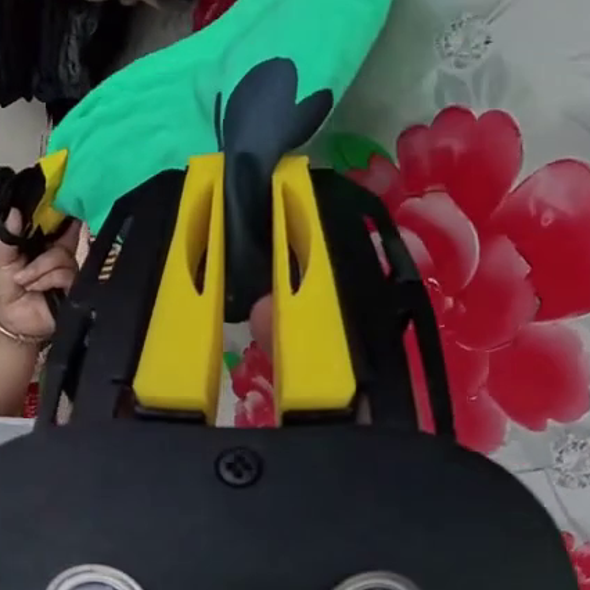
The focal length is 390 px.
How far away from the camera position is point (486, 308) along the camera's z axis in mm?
210

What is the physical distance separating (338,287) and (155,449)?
0.047 metres

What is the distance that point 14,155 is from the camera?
1178 mm

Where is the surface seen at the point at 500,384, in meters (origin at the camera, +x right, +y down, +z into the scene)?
(0.114, 0.055, 0.209)

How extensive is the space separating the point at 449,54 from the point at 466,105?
34 millimetres

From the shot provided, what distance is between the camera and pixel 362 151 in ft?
0.824

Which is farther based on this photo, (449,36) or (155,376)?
(449,36)

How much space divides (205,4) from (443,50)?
0.345 m

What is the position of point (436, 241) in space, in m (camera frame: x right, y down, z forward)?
(0.084, -0.027, 0.225)

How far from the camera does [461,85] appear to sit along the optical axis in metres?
0.191

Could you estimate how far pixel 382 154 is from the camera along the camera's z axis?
24.0 centimetres

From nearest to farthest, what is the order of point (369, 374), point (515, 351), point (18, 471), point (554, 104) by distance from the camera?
point (18, 471) → point (369, 374) → point (554, 104) → point (515, 351)

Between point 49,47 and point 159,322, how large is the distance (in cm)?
78.2

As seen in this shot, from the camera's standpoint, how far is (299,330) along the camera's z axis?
7.6cm

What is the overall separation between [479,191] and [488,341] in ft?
0.267

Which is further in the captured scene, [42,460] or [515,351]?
[515,351]

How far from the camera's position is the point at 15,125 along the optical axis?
3.736ft

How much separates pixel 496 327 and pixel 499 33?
0.518ft

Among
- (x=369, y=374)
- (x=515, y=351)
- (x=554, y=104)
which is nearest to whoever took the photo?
(x=369, y=374)

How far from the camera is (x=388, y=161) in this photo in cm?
23.8

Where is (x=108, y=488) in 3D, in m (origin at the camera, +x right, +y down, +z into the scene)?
(-0.024, 0.029, 0.050)

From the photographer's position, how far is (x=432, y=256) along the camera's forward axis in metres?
0.229

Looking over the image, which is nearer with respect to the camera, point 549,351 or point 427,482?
point 427,482
